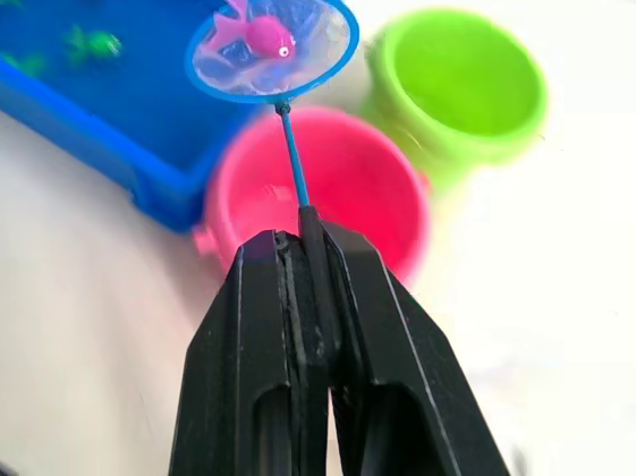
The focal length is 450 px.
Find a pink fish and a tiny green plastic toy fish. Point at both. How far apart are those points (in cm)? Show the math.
Pink fish: pixel (269, 40), depth ≈ 19.4 cm
Tiny green plastic toy fish: pixel (103, 45), depth ≈ 30.9 cm
Difference in the image plane ≈ 12.3 cm
Depth difference = 30.9 - 19.4 = 11.5 cm
Distance = sqrt(difference in the image plane^2 + depth difference^2) = sqrt(12.3^2 + 11.5^2) = 16.8 cm
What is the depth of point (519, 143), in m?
0.258
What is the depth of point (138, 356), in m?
0.262
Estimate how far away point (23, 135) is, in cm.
30.0
